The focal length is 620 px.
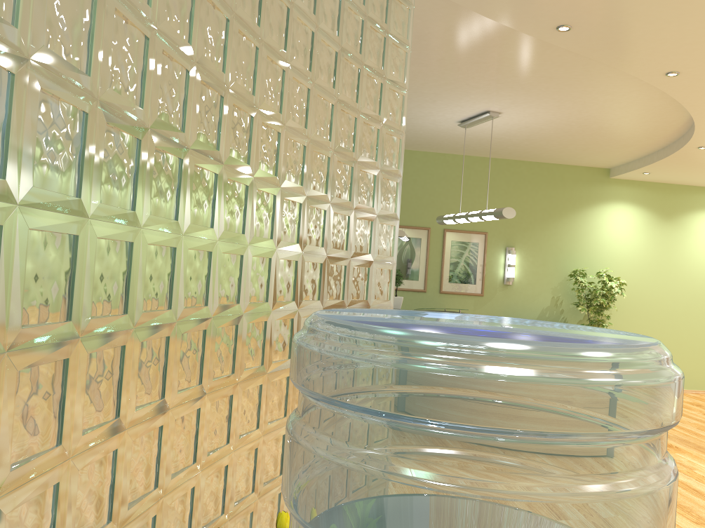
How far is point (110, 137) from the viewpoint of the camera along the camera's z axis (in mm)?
1102

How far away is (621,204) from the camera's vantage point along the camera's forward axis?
9921 millimetres

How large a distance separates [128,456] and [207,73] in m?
0.89

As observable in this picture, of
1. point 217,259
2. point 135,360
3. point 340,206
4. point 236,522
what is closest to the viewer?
point 135,360

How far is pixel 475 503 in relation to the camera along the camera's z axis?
364mm

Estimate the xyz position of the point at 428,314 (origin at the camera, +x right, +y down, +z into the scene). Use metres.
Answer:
(0.07, 0.05, 0.59)

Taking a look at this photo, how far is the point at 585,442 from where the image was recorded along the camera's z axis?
37cm

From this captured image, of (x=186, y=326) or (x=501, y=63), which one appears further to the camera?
(x=501, y=63)

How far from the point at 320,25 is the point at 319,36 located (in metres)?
0.04

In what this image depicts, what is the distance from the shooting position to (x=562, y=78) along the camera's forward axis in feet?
19.1

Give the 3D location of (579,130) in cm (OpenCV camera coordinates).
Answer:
(280, -165, 764)

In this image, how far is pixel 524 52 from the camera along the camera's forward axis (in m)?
5.23

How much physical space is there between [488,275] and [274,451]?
26.2ft

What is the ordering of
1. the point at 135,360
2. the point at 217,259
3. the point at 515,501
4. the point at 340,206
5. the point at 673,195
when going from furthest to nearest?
the point at 673,195, the point at 340,206, the point at 217,259, the point at 135,360, the point at 515,501

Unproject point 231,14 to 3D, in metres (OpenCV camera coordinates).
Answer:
(-0.31, -0.65, 1.61)

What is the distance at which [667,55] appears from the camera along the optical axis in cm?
468

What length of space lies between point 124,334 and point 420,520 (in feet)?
3.12

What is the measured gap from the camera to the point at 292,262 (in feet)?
6.97

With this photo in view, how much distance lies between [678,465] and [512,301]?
4.25m

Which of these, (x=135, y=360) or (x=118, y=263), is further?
(x=135, y=360)

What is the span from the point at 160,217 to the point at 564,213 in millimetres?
9321

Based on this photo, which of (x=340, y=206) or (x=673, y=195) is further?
(x=673, y=195)

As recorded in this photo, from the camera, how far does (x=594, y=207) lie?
988 centimetres
